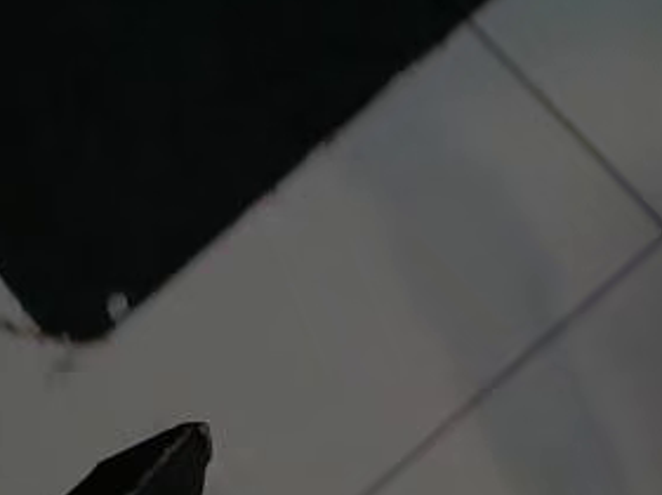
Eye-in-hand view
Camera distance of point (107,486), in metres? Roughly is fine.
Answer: 0.09 m
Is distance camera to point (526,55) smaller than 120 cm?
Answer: yes
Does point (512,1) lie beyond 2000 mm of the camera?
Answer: no
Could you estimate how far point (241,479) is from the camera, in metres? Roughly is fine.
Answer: 0.69 m
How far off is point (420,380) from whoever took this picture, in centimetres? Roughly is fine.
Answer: 67 cm
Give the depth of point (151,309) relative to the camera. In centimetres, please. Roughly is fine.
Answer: 73 cm
